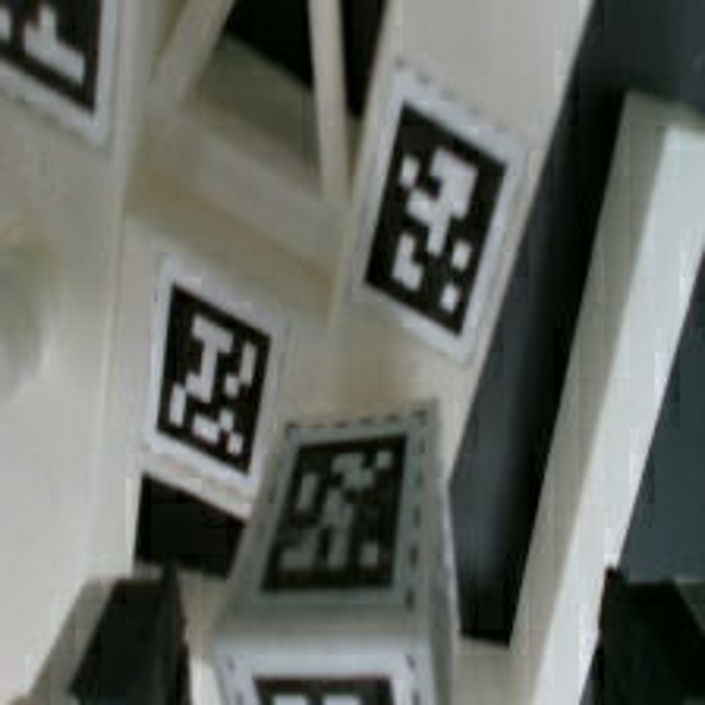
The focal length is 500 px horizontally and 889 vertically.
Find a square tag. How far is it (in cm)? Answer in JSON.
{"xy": [435, 212], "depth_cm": 9.8}
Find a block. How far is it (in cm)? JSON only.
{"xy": [341, 593], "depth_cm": 7.5}
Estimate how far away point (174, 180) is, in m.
0.108
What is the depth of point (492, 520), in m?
0.226
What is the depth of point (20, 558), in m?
0.122
